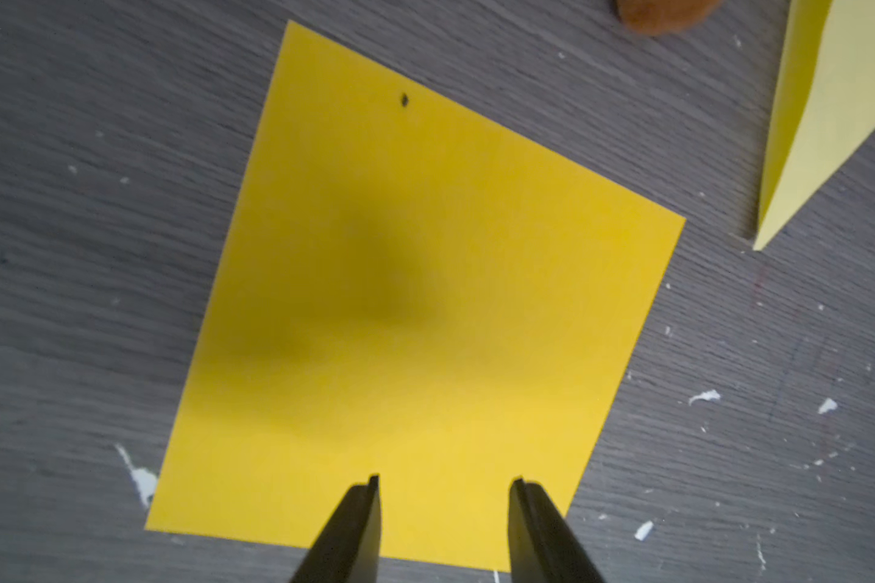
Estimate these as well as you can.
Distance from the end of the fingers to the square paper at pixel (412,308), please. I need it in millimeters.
55 mm.
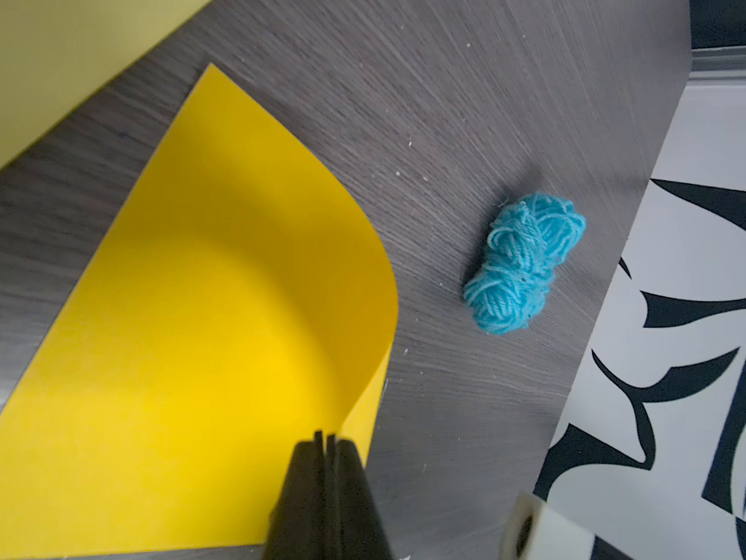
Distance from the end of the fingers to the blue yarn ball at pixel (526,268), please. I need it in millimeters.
184 mm.
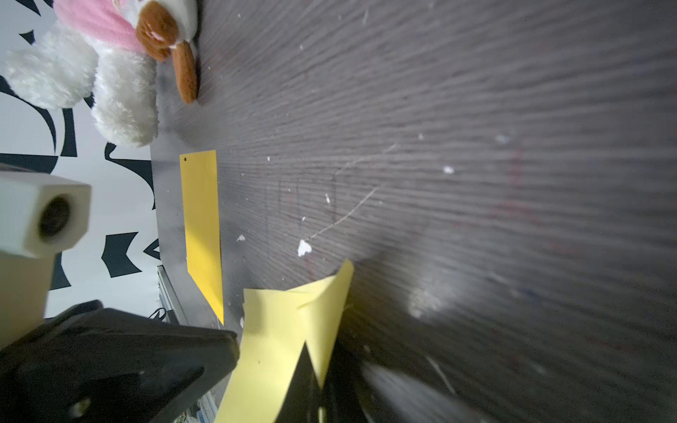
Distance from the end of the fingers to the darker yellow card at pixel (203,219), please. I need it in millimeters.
192 mm.
